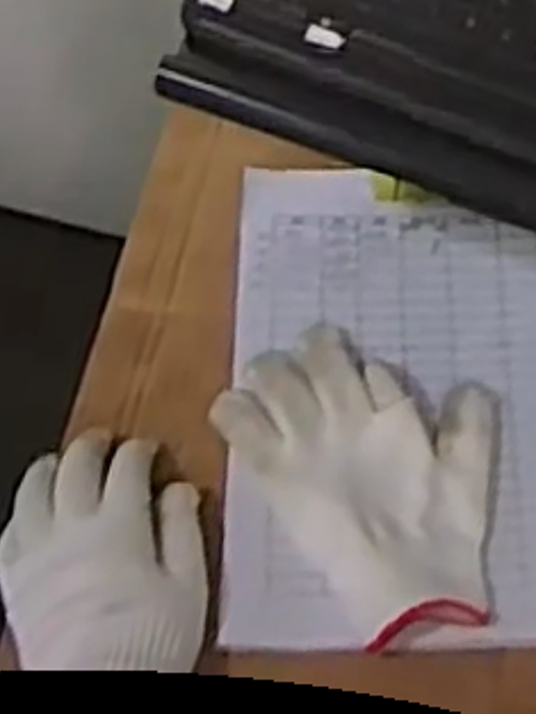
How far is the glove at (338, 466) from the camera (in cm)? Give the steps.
Edges: (366, 357), (366, 651)
True size ≈ 16.2 cm
Size in the image = 651 - 357 = 294 px
Focal length ≈ 1390 px
Distance = focal length · true size / size in the image = 1390 · 16.2 / 294 = 76.6 cm
